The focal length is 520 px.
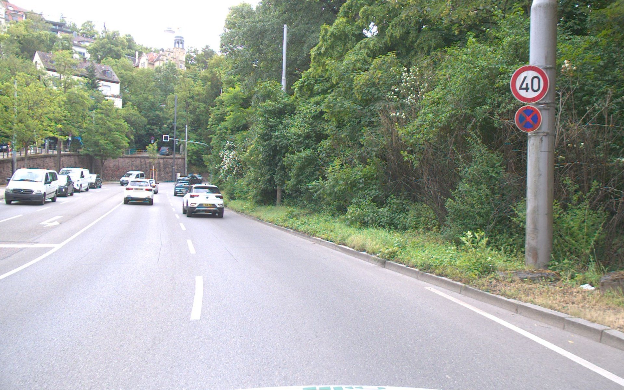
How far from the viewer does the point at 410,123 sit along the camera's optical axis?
14.7m

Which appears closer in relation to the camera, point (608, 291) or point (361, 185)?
point (608, 291)

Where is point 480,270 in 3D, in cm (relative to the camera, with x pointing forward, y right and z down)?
(810, 252, 116)

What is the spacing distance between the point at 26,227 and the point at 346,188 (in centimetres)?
1110

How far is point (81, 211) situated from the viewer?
2665 centimetres

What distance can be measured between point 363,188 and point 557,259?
786cm

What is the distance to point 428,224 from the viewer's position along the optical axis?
14.1m

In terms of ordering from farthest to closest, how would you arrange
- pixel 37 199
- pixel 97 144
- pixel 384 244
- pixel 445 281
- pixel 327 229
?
pixel 97 144, pixel 37 199, pixel 327 229, pixel 384 244, pixel 445 281

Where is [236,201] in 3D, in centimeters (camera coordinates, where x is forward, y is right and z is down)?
(3579, -549, 67)

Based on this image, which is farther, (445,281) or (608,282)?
(445,281)

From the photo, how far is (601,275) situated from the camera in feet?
25.0

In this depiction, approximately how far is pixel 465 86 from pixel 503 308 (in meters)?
6.06

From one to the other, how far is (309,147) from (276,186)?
576 centimetres

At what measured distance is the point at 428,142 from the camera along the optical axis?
12776 mm

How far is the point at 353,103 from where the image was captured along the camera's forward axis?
22.8m

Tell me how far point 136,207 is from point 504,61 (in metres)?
25.6

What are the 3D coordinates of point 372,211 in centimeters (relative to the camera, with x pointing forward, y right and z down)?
(1502, 160, 54)

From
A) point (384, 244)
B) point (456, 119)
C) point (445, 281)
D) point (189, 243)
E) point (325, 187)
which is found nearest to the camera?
point (445, 281)

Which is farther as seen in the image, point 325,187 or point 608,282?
point 325,187

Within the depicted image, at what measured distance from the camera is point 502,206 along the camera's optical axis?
1036 centimetres

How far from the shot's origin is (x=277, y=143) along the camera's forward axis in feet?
81.2

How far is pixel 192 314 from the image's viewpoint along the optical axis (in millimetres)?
6624

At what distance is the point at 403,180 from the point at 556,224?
7.24 metres
